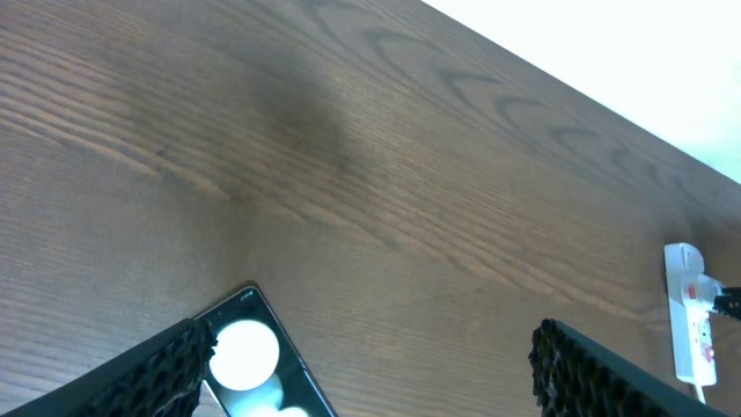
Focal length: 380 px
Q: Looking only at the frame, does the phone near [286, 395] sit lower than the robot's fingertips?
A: yes
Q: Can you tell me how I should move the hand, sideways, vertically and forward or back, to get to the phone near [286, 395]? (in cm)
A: 7.5 to the left, 21.4 down, 14.8 forward
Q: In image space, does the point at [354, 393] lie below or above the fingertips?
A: below
